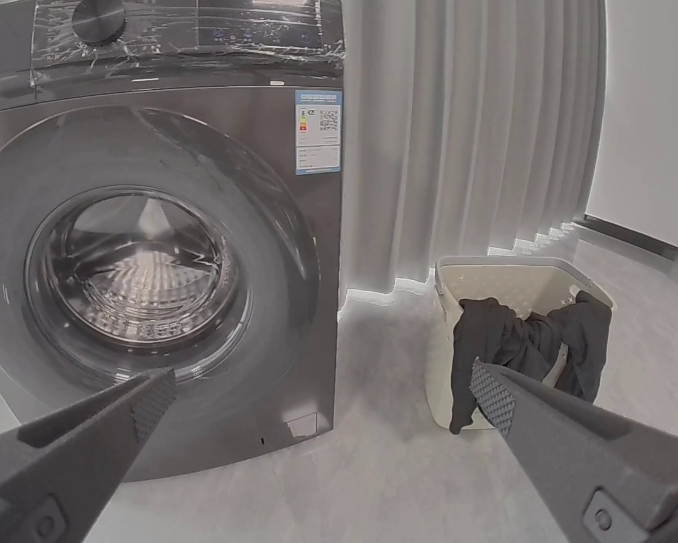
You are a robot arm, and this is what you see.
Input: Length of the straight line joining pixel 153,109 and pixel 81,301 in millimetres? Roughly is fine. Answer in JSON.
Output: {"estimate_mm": 338}
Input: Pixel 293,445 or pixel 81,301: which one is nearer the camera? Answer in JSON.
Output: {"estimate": "pixel 81,301"}
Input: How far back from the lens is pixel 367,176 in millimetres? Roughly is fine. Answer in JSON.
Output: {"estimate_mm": 1017}
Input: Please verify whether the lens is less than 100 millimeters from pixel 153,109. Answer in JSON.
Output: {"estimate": false}
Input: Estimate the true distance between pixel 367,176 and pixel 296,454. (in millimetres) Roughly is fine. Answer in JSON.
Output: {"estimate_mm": 828}
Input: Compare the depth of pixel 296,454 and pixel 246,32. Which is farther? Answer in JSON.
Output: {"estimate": "pixel 296,454"}
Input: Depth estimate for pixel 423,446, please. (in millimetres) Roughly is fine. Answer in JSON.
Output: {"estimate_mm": 691}
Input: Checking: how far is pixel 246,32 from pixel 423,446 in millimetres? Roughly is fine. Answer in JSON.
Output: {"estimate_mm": 845}
